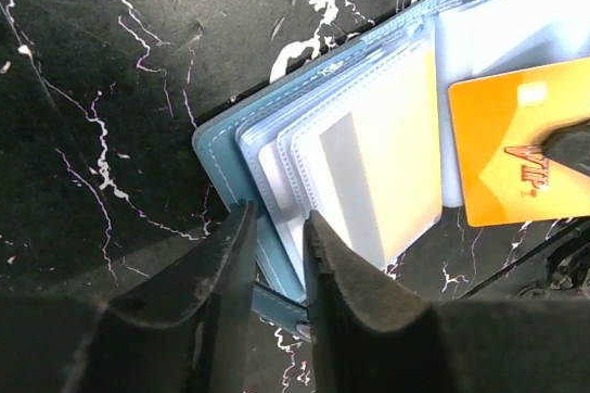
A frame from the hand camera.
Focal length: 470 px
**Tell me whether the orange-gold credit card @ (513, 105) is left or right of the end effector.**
Right

